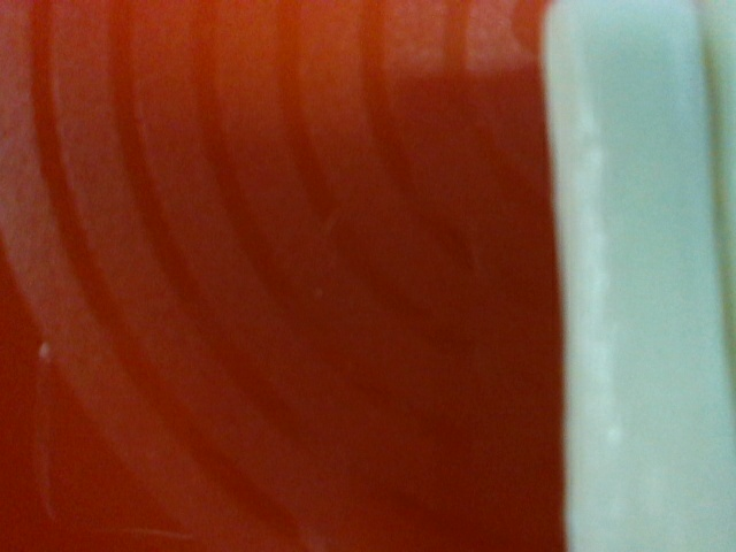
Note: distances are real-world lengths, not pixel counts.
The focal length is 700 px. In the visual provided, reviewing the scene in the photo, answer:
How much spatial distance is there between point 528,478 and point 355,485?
1.5cm

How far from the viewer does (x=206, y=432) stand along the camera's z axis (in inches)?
2.38

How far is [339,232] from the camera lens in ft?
0.197

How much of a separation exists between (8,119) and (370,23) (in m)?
0.032

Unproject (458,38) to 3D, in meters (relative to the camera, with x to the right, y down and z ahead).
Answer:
(0.008, -0.020, 0.060)

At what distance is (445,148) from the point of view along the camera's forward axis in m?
0.060

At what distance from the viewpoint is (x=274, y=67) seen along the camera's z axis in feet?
0.197

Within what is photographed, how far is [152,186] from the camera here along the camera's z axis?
6.0 centimetres

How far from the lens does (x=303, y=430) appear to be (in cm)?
6.0

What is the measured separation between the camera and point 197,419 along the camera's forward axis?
0.061 meters

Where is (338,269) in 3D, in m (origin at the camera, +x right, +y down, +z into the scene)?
(-0.003, -0.001, 0.060)

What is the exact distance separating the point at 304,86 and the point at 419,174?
12 mm

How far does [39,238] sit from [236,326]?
18mm

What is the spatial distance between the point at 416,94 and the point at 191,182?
2.1cm

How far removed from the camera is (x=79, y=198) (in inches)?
2.38

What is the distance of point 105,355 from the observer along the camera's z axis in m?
0.061

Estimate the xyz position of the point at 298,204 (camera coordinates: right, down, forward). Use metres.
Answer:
(-0.006, -0.006, 0.060)

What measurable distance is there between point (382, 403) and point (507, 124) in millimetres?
26
